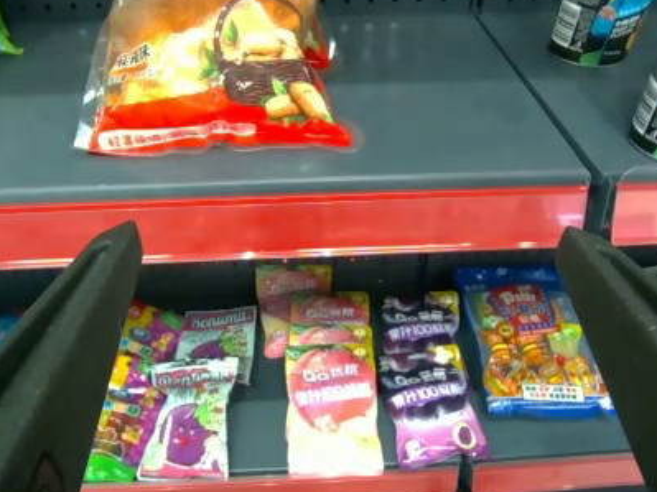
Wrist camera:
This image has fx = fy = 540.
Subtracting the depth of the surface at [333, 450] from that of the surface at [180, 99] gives -27.1cm.
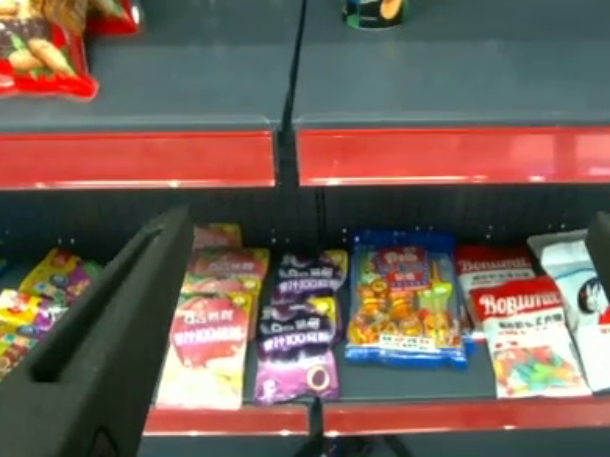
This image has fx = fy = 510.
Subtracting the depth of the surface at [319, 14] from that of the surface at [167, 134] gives -15.3cm.
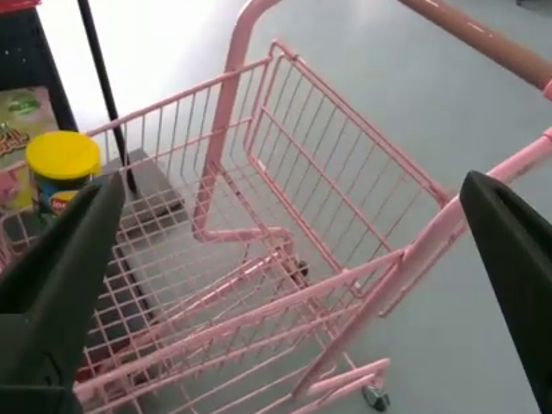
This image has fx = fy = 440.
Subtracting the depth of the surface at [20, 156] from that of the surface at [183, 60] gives 135.8cm.
